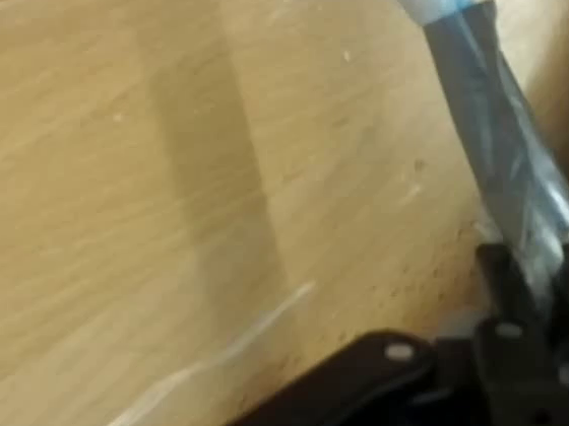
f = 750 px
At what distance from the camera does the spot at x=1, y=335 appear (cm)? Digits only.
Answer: 20.3
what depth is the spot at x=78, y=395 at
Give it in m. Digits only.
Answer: 0.210
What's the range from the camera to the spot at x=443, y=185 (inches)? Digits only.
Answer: 9.0
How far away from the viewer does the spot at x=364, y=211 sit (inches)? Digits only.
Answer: 8.8
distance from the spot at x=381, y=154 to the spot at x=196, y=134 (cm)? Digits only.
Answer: 5.3
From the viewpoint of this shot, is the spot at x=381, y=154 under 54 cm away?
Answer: Yes
